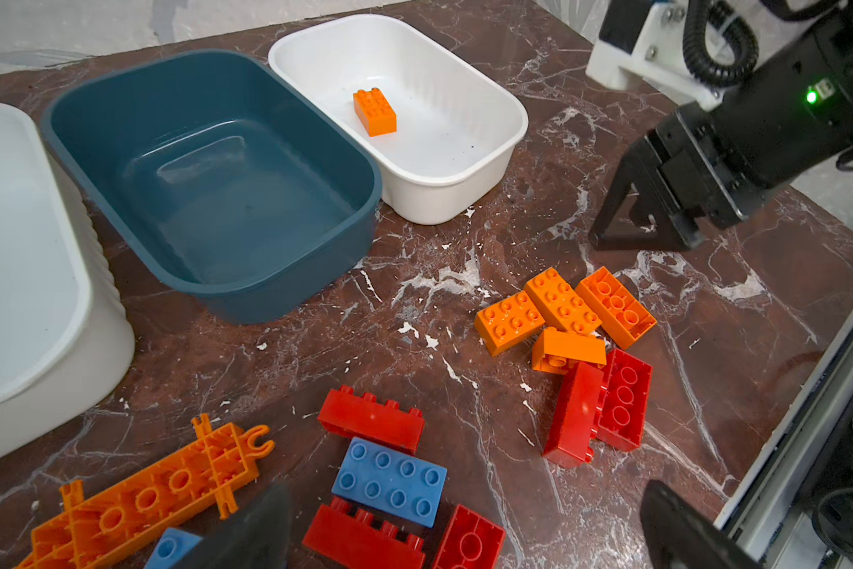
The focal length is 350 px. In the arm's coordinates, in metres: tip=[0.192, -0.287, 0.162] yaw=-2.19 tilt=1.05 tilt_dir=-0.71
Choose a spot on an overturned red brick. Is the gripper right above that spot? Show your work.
Overturned red brick: pixel (459, 560)
Going straight down, the gripper lands at: (427, 529)
Gap right in the image ~ 0.019 m
Gap up in the image ~ -0.015 m
Image right, in the arm's axes = (cos(yaw), sin(yaw)) = (cos(-2.19), sin(-2.19)) = (-0.580, -0.814)
Image up, in the arm's axes = (-sin(yaw), cos(yaw)) = (0.814, -0.580)
Move = gap right * image right + gap up * image up = 0.019 * (-0.580, -0.814) + (-0.015) * (0.814, -0.580) = (-0.023, -0.007) m
Goal = tip + move = (0.192, -0.287) + (-0.023, -0.007) = (0.169, -0.294) m
Length of the move = sqrt((-0.023)**2 + (-0.007)**2) = 0.024 m
Lined up (within 0.02 m)? 0.024 >= 0.02, so no
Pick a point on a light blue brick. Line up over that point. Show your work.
Light blue brick: pixel (389, 486)
Going straight down, the gripper lands at: (427, 529)
Gap right in the image ~ -0.025 m
Gap up in the image ~ 0.021 m
Image right, in the arm's axes = (cos(yaw), sin(yaw)) = (cos(-2.19), sin(-2.19)) = (-0.580, -0.814)
Image up, in the arm's axes = (-sin(yaw), cos(yaw)) = (0.814, -0.580)
Move = gap right * image right + gap up * image up = -0.025 * (-0.580, -0.814) + 0.021 * (0.814, -0.580) = (0.032, 0.008) m
Goal = tip + move = (0.192, -0.287) + (0.032, 0.008) = (0.224, -0.279) m
Length of the move = sqrt(0.032**2 + 0.008**2) = 0.033 m
Lined up already (within 0.02 m)? 0.033 >= 0.02, so no
